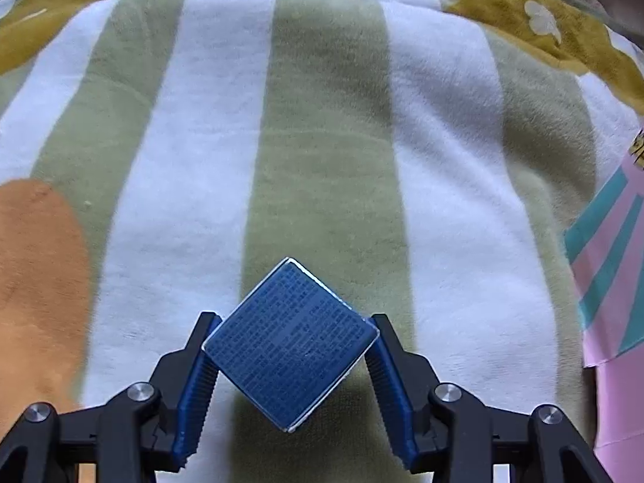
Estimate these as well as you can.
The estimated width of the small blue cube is 35 mm.
